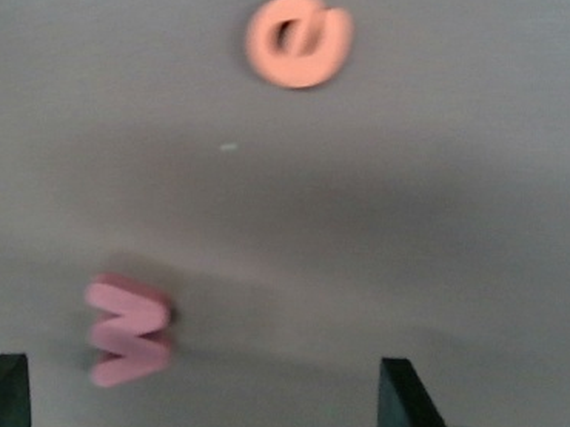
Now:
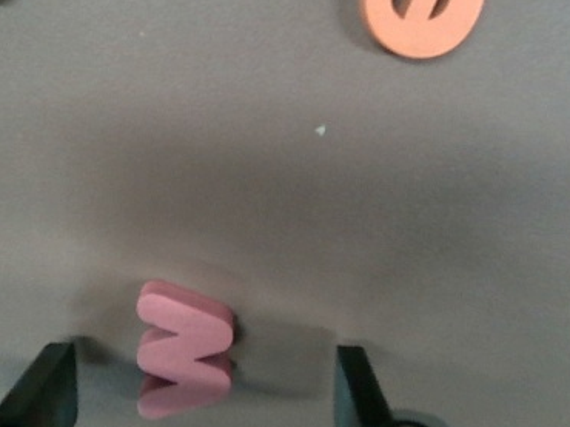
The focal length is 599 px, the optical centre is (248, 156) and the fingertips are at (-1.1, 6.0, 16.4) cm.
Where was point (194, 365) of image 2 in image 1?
[136, 341]
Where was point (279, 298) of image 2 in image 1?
[207, 282]
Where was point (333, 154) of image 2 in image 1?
[238, 166]
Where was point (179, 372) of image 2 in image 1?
[124, 347]
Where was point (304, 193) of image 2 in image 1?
[217, 197]
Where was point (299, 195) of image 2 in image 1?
[214, 199]
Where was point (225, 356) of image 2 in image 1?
[165, 332]
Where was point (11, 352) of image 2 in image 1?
out of view
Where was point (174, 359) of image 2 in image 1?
[120, 337]
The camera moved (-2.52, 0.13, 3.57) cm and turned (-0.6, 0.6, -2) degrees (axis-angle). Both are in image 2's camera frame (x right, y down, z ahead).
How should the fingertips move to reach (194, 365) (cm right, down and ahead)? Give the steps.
Match in image 1: (136, 341)
Lens distortion: small
With the camera's turn undone = (136, 341) rotated by (0.6, -0.6, 2) degrees = (124, 330)
Shift in x = 124 − 194 = -70 px
Pixels from centre = 124 − 248 = -124 px
Depth = (focal length × move right − pixels from centre × move ahead) / shift = (599 × (-2.52) − (-124) × 3.57) / (-70) = (-1509.48 − (-442.68)) / (-70) = -1066.8 / (-70) = 15.2 cm
Right of the camera = (x − centre x) × depth / focal length = (194 − 248) × 15.2 / 599 = -1.4 cm
Down from the camera = (y − centre y) × depth / focal length = (365 − 156) × 15.2 / 599 = 5.3 cm
From the fingertips = (right, down, depth) − fingertips = (-1.4, 5.3, 15.2) − (-1.1, 6.0, 16.4) = (-0.3, -0.7, -1.2) cm
Would closing now pinch that exact spot? yes
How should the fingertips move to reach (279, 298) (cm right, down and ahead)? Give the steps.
Match in image 1: (207, 282)
Lens distortion: small
With the camera's turn undone = (207, 282) rotated by (0.6, -0.6, 2) degrees = (197, 274)
Shift in x = 197 − 279 = -82 px
Pixels from centre = 197 − 248 = -51 px
Depth = (focal length × move right − pixels from centre × move ahead) / shift = (599 × (-2.52) − (-51) × 3.57) / (-82) = (-1509.48 − (-182.07)) / (-82) = -1327.41 / (-82) = 16.2 cm
Right of the camera = (x − centre x) × depth / focal length = (279 − 248) × 16.2 / 599 = 0.8 cm
Down from the camera = (y − centre y) × depth / focal length = (298 − 156) × 16.2 / 599 = 3.8 cm
From the fingertips = (right, down, depth) − fingertips = (0.8, 3.8, 16.2) − (-1.1, 6.0, 16.4) = (1.9, -2.2, -0.2) cm
Would closing now pinch that exact spot? no
